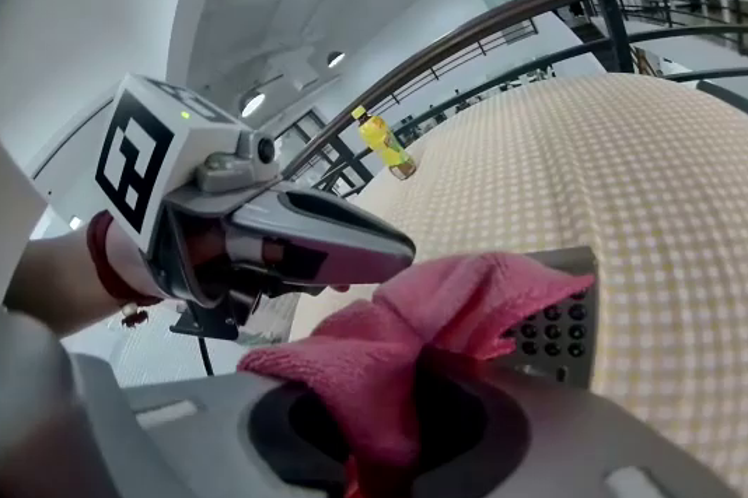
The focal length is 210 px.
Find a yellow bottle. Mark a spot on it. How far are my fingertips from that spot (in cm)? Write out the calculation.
Where the fingertips would meet: at (381, 339), depth ~ 10.7 cm
Yellow bottle: at (376, 133), depth ~ 47.6 cm
Forward = object depth - fingertip depth = 47.6 - 10.7 = 36.9 cm
Right of the fingertips ~ -3.7 cm
Down from the fingertips ~ -31.1 cm
Distance = sqrt(forward**2 + right**2 + down**2) = sqrt(36.9**2 + (-3.7)**2 + (-31.1)**2) = 48.4 cm
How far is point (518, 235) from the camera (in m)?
0.247
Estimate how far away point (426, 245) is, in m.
0.350
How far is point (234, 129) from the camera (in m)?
0.103
